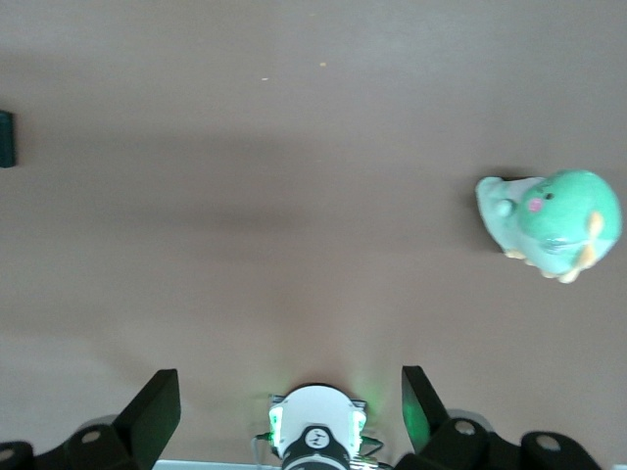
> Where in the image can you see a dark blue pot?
I don't see any dark blue pot in this image.
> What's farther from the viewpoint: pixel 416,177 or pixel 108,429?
Pixel 416,177 is further.
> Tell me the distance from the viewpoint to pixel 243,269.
About 64.5 cm.
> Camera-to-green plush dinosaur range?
I'd estimate 42.3 cm.
